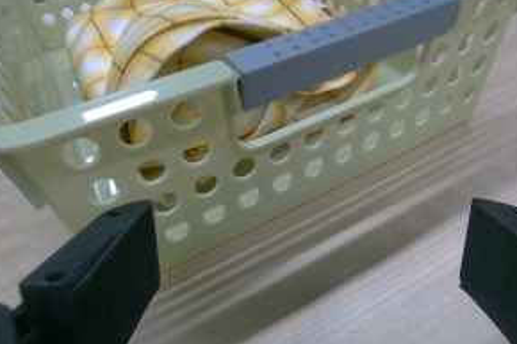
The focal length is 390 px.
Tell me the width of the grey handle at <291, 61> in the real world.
The estimated width of the grey handle at <291, 61> is 1.6 cm.

